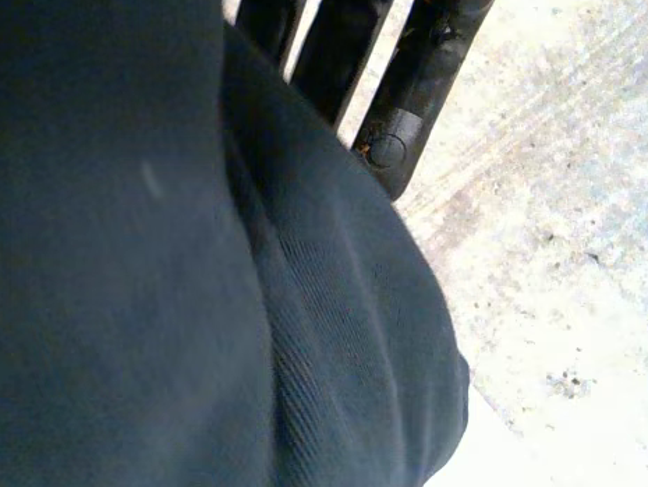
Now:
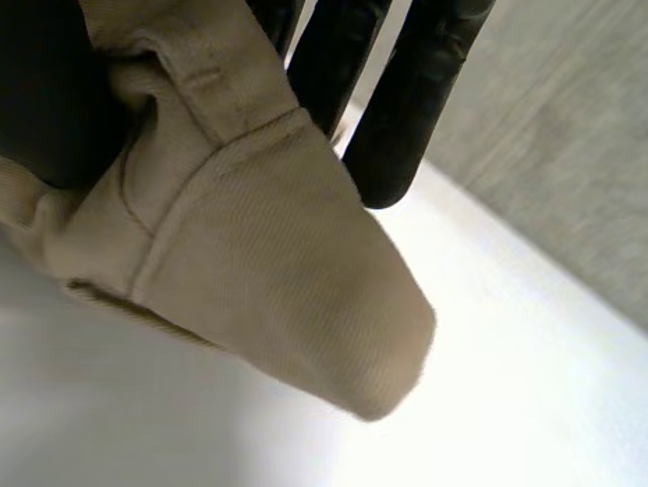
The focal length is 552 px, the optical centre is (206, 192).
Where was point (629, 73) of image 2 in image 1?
[538, 179]
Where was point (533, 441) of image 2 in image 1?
out of view
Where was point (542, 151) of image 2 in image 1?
[449, 236]
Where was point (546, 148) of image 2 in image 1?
[453, 234]
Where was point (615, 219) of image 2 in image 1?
[502, 316]
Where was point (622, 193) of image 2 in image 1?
[512, 292]
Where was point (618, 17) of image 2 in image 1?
[538, 124]
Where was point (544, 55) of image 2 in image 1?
[467, 143]
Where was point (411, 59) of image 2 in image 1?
on the gripper
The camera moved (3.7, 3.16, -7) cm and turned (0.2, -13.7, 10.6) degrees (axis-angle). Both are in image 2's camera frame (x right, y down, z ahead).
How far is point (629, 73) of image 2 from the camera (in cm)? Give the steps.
Same point in image 1: (538, 179)
Lens distortion: small
Without the rotation = (538, 179) rotated by (-0.2, 13.7, -10.6) degrees = (741, 91)
Shift in x = 741 - 629 = 112 px
Pixels from centre = 741 - 206 = 535 px
Depth = (focal length * move right - pixels from centre * move ahead) / shift = (552 * 3.7 - 535 * (-7)) / 112 = (2042.4 - (-3745)) / 112 = 5787.4 / 112 = 51.7 cm
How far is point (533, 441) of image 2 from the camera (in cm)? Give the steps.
Same point in image 1: out of view, so can't triangulate
Depth by eye ≈ 23.4 cm
